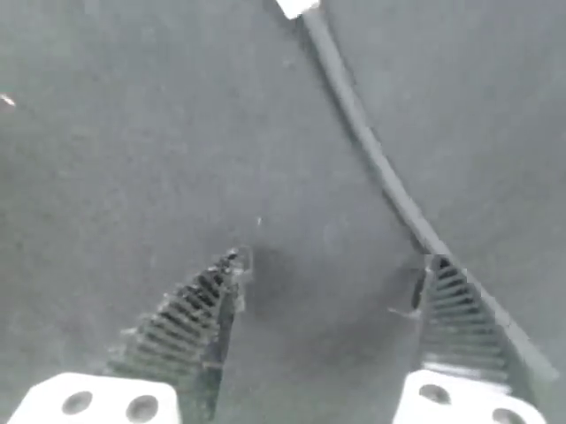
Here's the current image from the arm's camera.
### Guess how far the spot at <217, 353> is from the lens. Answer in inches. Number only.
4.0

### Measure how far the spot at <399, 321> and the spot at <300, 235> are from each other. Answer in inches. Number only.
2.0

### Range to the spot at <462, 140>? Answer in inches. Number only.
4.9

